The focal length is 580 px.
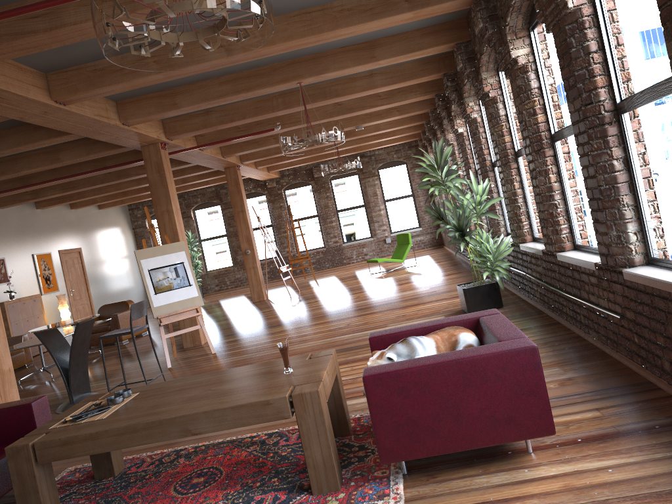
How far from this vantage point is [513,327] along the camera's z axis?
3.20m

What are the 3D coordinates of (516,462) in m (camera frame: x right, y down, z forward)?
(0.90, 1.19, 2.91)

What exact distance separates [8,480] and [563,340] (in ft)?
13.7

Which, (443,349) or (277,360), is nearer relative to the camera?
(443,349)

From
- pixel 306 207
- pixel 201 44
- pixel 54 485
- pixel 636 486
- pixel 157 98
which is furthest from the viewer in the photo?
pixel 306 207

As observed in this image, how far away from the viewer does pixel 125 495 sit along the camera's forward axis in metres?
3.52

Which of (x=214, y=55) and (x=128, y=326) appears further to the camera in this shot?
(x=128, y=326)

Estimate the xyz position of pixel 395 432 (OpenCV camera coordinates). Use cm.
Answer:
(29, 102, 285)

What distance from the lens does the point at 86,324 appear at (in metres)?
6.36

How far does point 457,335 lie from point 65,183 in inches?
417

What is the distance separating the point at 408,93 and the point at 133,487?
762 cm

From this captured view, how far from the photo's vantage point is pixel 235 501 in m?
3.11

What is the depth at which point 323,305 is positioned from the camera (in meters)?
10.2

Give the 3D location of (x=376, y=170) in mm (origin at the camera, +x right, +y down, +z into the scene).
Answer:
(1216, -1653, 17521)

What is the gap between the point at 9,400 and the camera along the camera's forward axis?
4.42 metres

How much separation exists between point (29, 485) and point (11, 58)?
10.2 ft

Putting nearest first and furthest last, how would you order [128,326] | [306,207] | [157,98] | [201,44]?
[201,44], [157,98], [128,326], [306,207]

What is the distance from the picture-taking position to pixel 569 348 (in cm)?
462

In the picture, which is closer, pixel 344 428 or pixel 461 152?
pixel 344 428

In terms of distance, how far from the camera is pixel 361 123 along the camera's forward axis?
11.3 meters

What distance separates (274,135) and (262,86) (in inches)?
176

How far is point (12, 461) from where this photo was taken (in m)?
3.13

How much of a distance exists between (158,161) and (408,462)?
6638 millimetres
